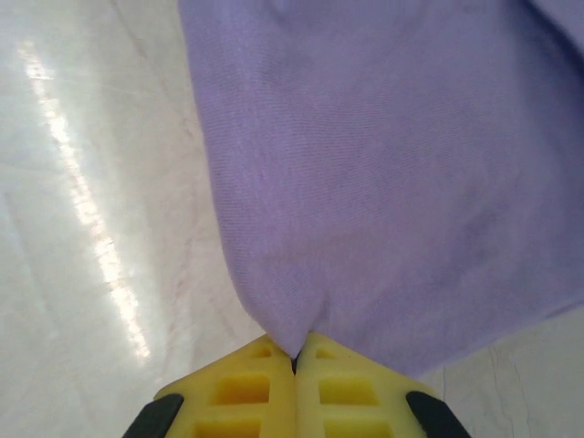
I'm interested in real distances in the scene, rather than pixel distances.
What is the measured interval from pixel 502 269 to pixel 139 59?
6.51 inches

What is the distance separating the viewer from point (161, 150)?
137 millimetres

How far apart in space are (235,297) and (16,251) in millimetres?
86

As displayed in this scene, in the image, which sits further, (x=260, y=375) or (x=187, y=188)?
(x=187, y=188)

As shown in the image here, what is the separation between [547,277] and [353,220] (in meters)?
0.088

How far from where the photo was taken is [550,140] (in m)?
0.146

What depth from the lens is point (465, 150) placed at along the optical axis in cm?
14.0

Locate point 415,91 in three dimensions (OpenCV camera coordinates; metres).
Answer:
(0.050, -0.050, 0.138)

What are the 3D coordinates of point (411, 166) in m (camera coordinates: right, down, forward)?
(0.048, -0.021, 0.139)

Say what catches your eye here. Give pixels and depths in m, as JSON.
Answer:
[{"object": "shirt", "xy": [392, 164], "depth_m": 0.138}, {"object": "bench", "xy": [73, 228], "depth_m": 0.137}]

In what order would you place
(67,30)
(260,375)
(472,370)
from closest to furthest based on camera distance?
(260,375), (67,30), (472,370)

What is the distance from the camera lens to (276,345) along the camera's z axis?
83 mm

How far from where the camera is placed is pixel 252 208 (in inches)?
5.05

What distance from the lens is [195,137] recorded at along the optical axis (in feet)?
0.449

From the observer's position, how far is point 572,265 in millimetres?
149

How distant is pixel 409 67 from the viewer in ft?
0.452

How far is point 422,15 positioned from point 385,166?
60mm

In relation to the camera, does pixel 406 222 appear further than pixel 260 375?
Yes
